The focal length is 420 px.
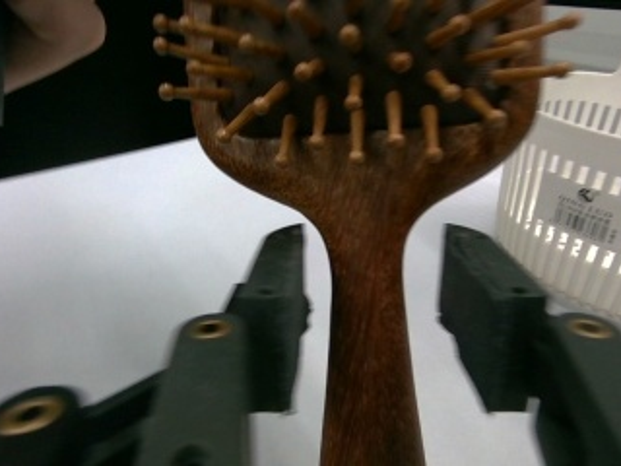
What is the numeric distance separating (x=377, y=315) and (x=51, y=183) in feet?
1.367

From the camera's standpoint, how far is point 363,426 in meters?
0.078

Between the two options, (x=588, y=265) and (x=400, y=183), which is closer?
(x=400, y=183)

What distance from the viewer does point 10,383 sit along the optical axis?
21.4cm

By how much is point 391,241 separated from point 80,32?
0.332 feet

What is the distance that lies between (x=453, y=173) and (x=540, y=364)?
0.038 meters

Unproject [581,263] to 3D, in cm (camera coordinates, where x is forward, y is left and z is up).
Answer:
(21.7, -14.6, -1.6)

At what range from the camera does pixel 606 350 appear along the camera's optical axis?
0.058 meters

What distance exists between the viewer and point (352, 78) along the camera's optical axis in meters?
0.079

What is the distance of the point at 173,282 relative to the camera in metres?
0.274

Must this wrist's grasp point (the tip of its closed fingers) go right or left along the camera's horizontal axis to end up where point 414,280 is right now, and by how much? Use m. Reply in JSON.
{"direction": "right", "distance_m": 0.049}

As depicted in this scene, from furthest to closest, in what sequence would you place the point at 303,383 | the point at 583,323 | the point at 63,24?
1. the point at 303,383
2. the point at 63,24
3. the point at 583,323

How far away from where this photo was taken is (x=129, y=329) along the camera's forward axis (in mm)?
241

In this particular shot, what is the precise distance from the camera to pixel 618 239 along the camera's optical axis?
7.74 inches

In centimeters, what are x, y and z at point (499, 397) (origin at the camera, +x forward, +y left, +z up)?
(7.3, -3.4, -2.9)

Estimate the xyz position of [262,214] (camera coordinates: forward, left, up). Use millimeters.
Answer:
(340, 37, 15)

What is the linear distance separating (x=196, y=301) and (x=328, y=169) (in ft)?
0.636

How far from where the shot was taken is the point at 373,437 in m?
0.078

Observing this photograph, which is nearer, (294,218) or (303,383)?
(303,383)

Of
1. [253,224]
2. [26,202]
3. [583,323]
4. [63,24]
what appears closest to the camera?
[583,323]

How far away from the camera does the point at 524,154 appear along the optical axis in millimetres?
231

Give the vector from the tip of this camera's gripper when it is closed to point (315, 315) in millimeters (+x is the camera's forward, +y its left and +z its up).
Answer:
(130, 13, -41)

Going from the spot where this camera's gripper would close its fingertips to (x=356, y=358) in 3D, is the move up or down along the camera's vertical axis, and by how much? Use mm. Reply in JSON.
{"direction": "down", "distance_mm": 18}

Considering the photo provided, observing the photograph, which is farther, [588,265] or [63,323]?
[63,323]

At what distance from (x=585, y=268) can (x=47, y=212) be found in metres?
0.391

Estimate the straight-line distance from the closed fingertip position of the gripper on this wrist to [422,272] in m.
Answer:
0.166
